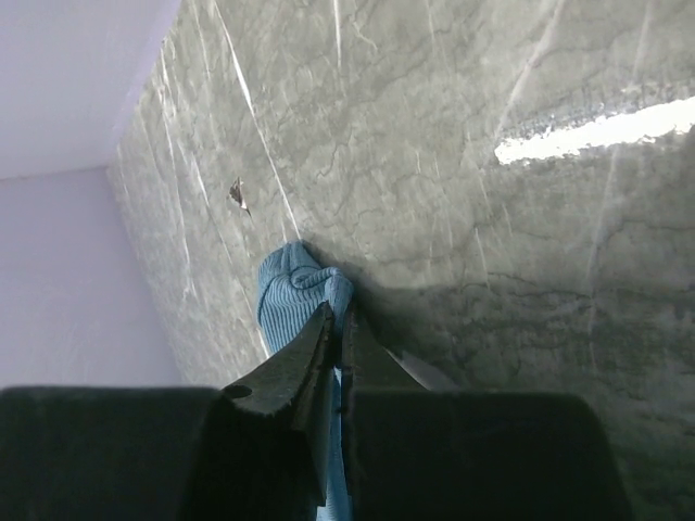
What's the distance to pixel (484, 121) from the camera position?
around 8.5 centimetres
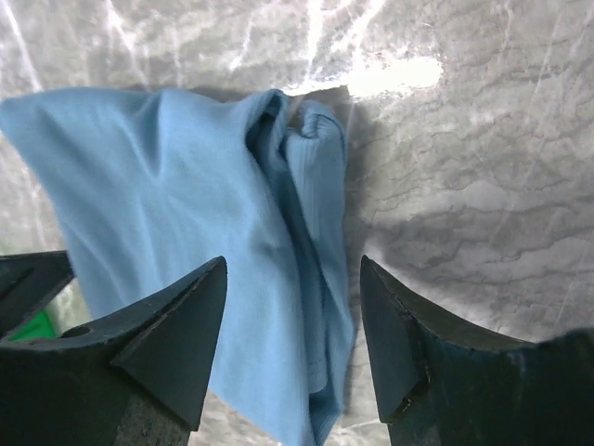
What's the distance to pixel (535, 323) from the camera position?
around 13.0 centimetres
